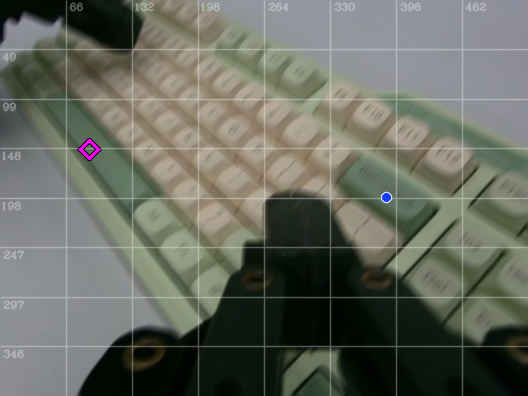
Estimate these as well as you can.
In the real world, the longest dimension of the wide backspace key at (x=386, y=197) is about 4 cm.
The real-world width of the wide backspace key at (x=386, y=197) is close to 2 cm.
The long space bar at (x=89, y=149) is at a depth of 19 cm.
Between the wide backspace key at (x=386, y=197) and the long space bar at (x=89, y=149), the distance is 15 cm.
